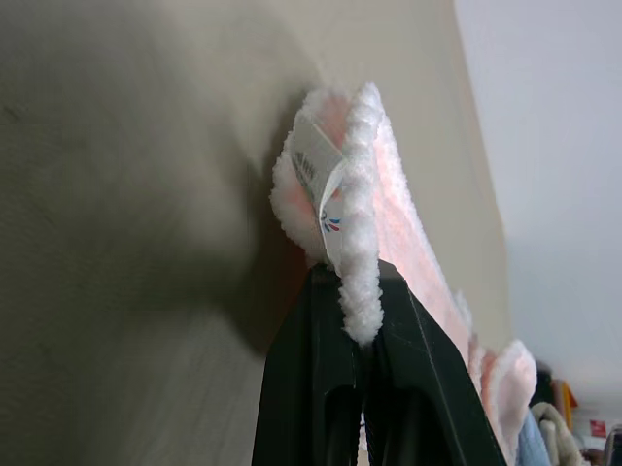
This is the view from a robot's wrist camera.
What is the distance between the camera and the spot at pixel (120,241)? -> 0.073 m
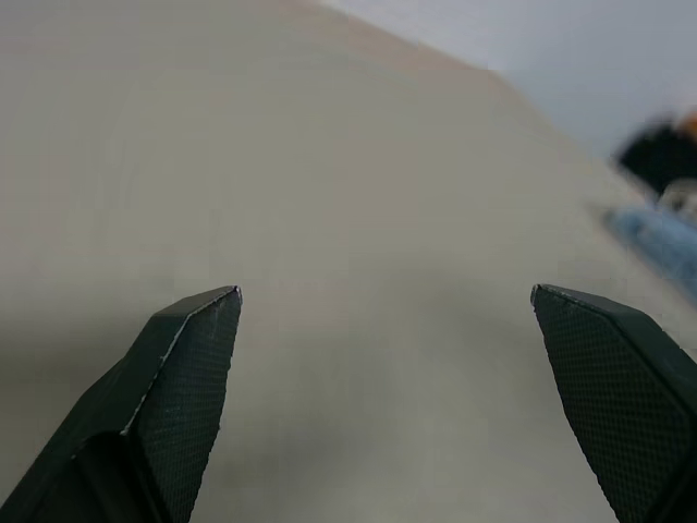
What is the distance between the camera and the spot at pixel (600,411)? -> 0.076 m
